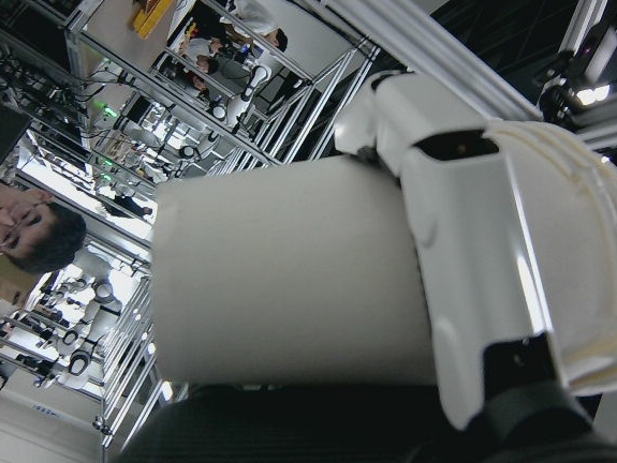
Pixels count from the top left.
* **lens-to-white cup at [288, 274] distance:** 0.107 m
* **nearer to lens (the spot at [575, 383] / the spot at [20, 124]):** The spot at [575, 383]
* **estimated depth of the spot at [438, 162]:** 0.084 m
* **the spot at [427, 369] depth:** 0.107 m
